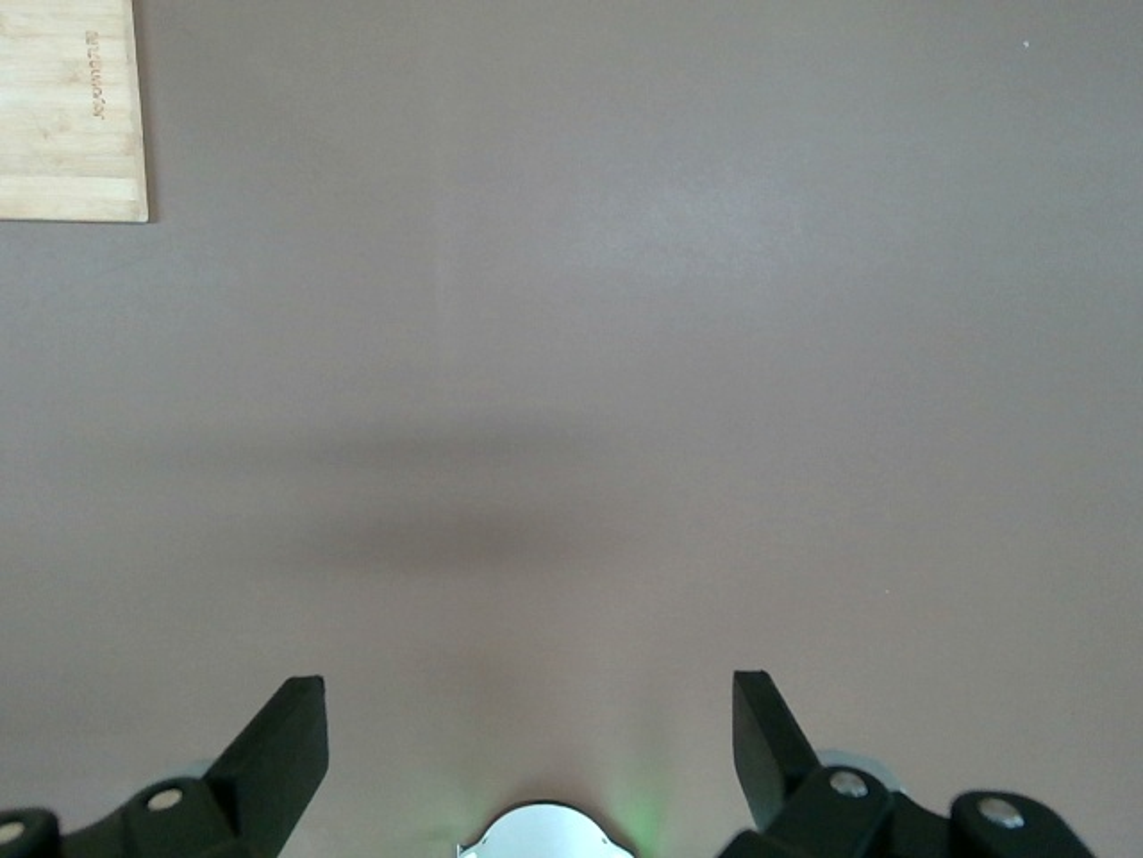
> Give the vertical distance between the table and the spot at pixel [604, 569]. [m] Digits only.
0.000
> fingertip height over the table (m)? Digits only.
0.489
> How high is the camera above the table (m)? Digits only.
0.640
